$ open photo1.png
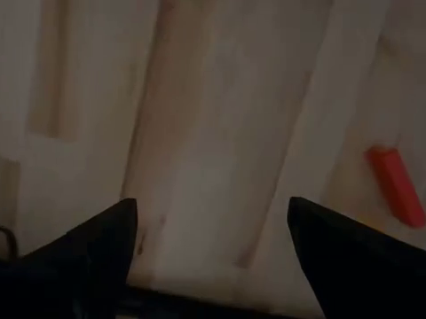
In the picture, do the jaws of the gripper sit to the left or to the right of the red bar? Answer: Left
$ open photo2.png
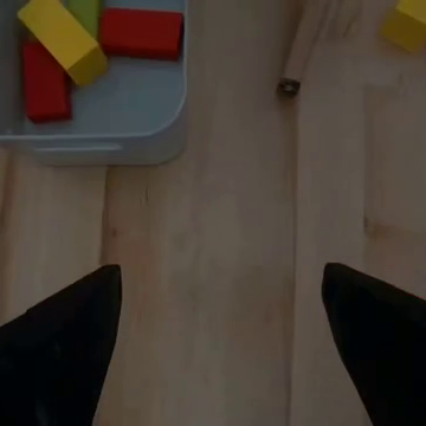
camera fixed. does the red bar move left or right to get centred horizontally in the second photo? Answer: Right
